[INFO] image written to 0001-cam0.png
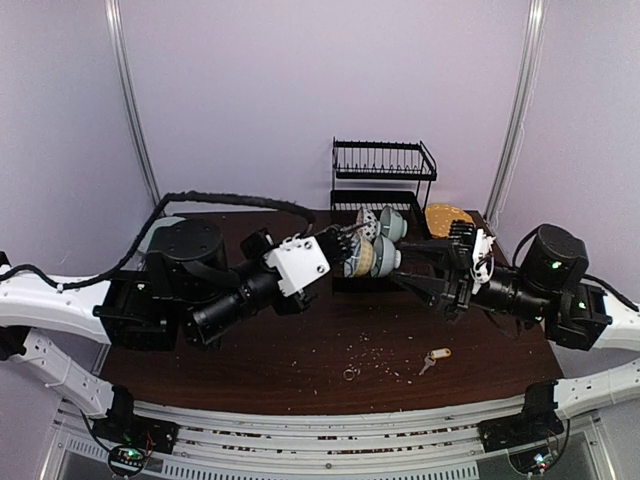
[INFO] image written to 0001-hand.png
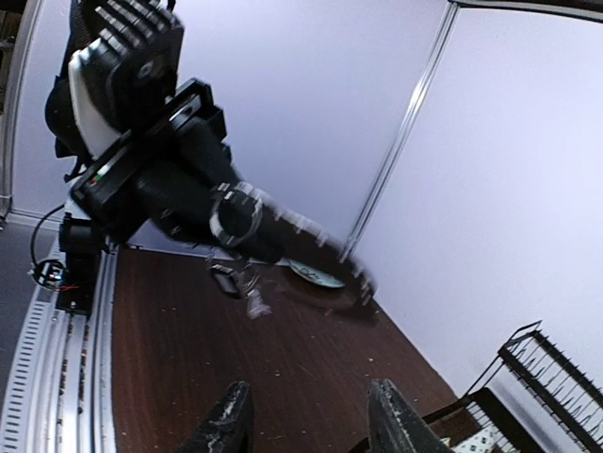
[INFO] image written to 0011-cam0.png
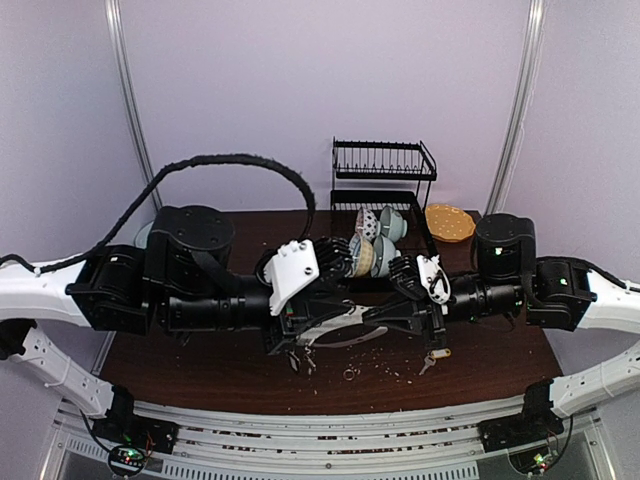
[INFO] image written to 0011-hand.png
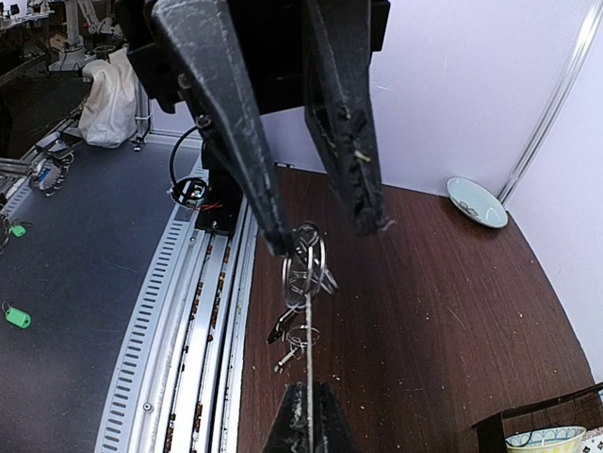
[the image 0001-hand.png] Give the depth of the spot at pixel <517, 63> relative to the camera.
Somewhere near 24.1 inches.
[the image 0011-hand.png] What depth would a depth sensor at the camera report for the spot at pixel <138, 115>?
The camera is 25.7 inches from the spot at pixel <138, 115>.
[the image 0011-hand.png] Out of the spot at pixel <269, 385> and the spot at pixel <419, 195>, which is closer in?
It's the spot at pixel <269, 385>.
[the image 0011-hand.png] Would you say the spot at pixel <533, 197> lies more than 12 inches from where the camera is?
yes
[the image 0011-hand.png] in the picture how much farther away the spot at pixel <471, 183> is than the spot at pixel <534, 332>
Around 12.8 inches deeper.
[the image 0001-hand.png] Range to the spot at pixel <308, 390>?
Close to 20.5 inches.
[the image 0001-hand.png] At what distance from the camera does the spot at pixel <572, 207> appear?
Roughly 19.3 inches from the viewpoint.
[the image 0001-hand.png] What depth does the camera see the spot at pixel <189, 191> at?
Its depth is about 5.6 inches.
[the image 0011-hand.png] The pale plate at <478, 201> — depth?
The depth is 30.9 inches.
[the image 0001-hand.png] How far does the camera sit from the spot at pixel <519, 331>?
It's 21.3 inches away.
